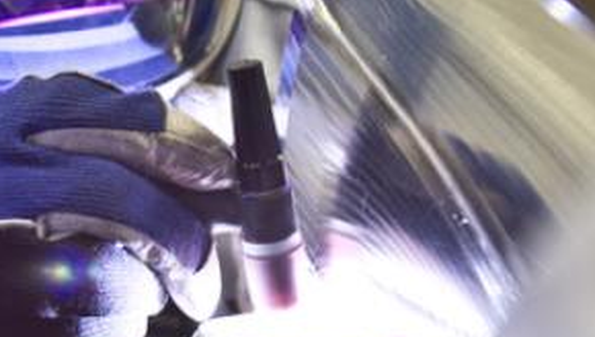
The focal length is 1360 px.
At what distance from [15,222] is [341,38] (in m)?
0.15

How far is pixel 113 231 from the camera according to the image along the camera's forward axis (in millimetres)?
480

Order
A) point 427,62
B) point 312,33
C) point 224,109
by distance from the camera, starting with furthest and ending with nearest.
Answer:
point 224,109 → point 312,33 → point 427,62

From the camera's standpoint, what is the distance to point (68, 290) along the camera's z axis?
1.56 feet

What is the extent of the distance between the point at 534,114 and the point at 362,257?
0.47 feet

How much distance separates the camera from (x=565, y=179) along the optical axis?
379mm

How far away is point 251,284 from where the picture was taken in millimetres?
580

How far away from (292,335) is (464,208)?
0.32 ft

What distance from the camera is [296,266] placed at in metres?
0.57

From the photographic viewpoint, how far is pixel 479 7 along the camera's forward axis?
1.41 feet

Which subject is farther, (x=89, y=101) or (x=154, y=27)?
(x=154, y=27)

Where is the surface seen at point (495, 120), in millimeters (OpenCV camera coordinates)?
(59, -14, 415)

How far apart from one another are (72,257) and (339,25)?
0.45 feet

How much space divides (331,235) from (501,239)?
0.15 meters

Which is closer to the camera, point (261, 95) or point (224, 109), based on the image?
point (261, 95)

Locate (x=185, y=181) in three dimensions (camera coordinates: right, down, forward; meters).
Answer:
(-0.04, 0.01, 0.54)

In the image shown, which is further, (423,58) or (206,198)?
(206,198)

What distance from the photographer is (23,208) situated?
48 cm

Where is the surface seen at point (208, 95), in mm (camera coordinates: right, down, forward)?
(-55, -45, 839)

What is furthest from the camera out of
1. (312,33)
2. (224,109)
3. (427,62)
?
(224,109)

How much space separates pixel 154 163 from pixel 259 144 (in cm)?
5

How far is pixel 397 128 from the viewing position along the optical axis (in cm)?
48

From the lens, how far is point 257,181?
0.56m
